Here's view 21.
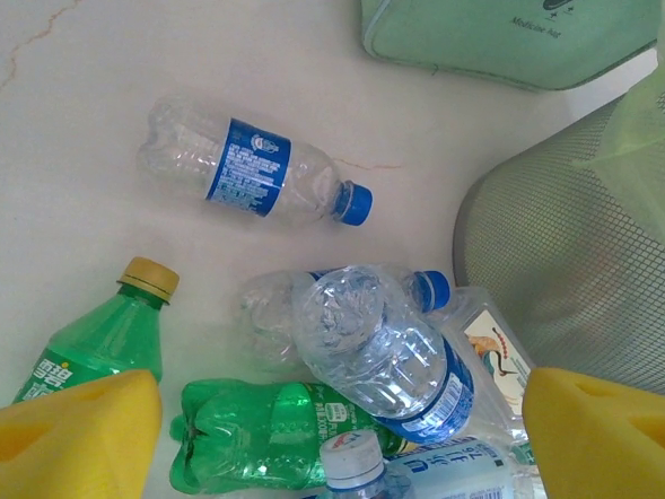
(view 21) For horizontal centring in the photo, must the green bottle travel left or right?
right
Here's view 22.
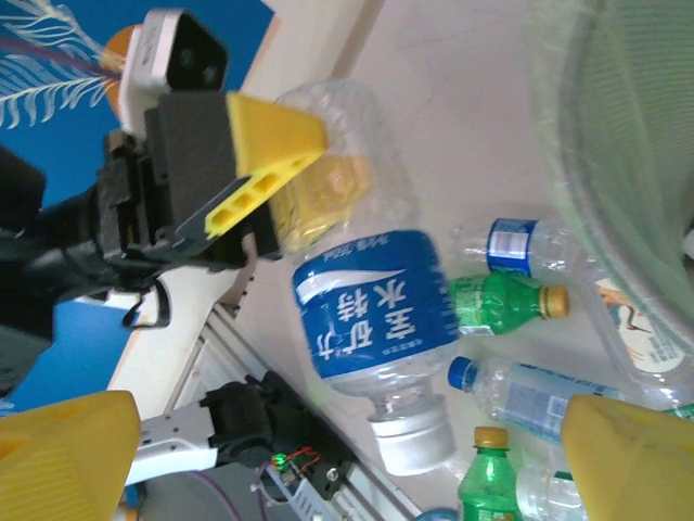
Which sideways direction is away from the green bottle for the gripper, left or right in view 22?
left
